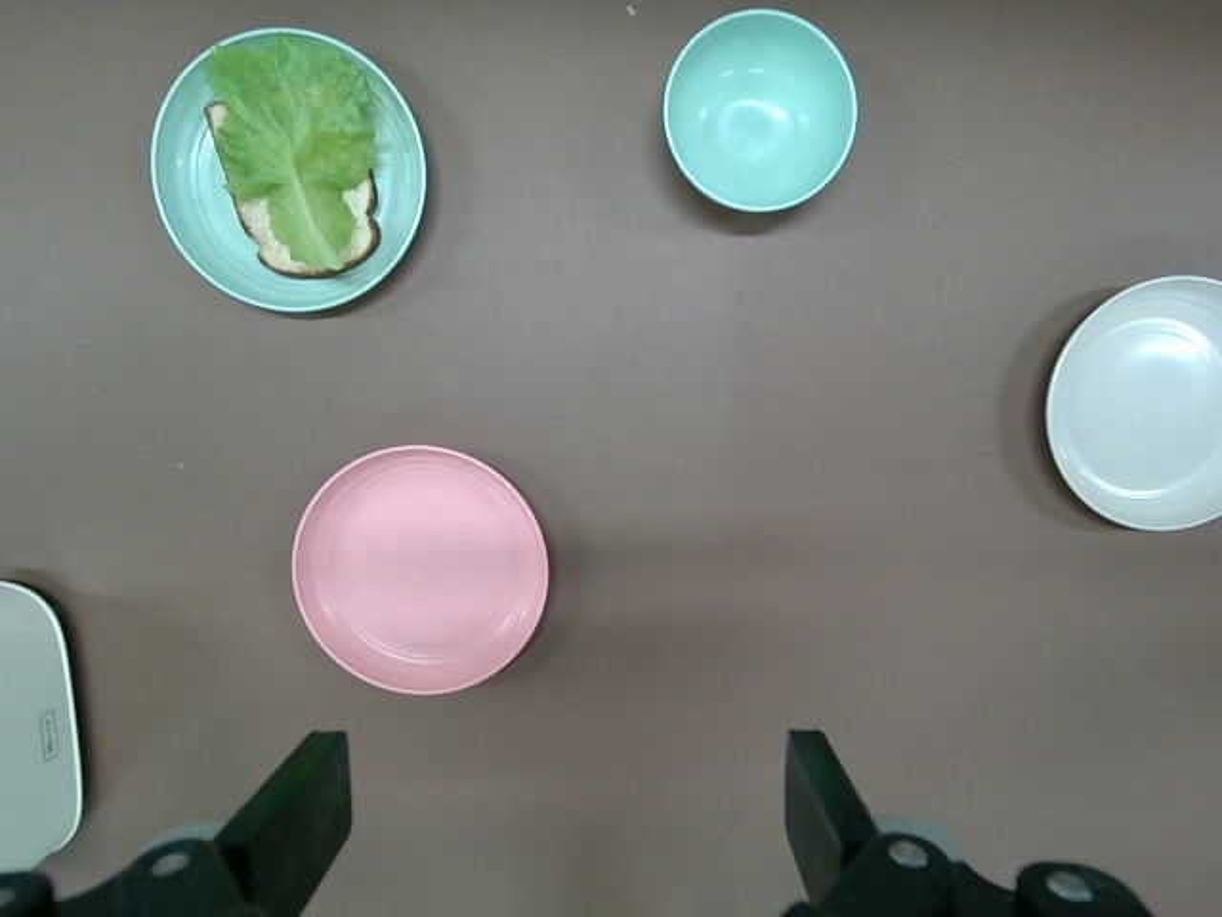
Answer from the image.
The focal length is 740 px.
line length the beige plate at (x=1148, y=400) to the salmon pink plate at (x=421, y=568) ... 59.6 cm
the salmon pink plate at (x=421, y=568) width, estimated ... 19.8 cm
